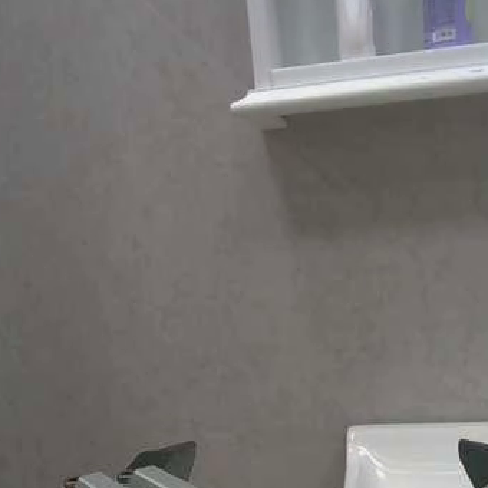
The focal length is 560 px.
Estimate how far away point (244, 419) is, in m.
0.73
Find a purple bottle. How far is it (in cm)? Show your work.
Pixel: (448, 5)
Edge pixels: (424, 9), (467, 8)
Size in the image = √((467 − 424)² + (9 − 8)²) = 43 px
Actual size ≈ 4.0 cm
Distance from the camera = focal length × actual size / size in the image = 560 × 4.0 / 43 = 52.1 cm
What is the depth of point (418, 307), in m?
0.66
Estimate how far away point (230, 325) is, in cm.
70.3
